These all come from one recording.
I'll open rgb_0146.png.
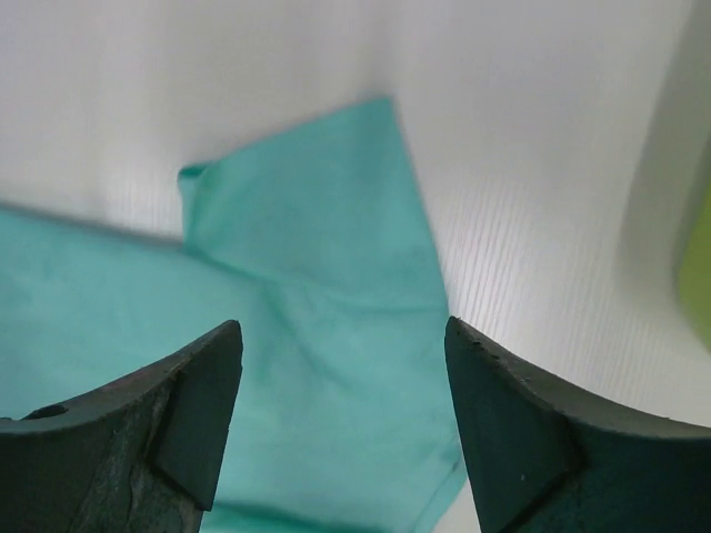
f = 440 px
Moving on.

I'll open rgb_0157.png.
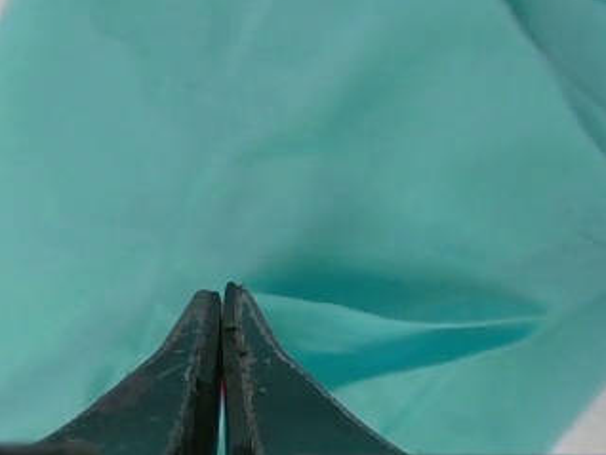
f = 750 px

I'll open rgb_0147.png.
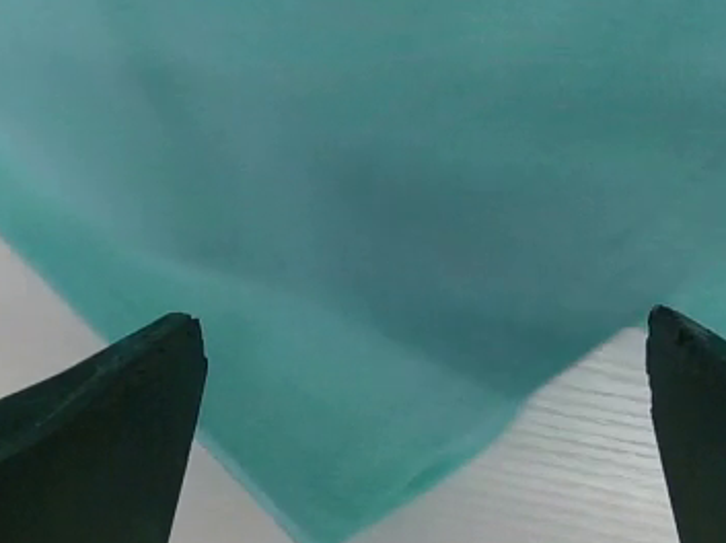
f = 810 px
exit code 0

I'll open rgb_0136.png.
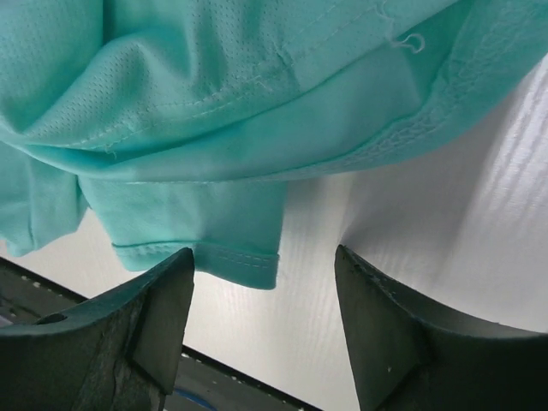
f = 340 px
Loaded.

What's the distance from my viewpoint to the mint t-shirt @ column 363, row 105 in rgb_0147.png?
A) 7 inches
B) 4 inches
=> A
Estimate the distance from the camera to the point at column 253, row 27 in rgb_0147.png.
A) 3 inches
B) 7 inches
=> B
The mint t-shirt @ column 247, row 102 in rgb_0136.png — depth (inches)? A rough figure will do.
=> 4 inches
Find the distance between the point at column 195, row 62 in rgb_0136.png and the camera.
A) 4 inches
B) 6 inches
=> A
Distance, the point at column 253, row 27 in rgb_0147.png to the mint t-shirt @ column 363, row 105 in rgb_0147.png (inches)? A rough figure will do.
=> 1 inch
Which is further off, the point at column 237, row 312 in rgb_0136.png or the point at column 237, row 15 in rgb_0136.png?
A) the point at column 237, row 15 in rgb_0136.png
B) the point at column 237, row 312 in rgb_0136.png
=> B
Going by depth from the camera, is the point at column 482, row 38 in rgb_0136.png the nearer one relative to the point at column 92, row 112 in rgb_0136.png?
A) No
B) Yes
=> B
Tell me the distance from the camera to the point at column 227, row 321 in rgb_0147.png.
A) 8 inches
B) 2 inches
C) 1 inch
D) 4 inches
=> A
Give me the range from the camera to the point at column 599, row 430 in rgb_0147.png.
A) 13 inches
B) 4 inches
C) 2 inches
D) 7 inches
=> D
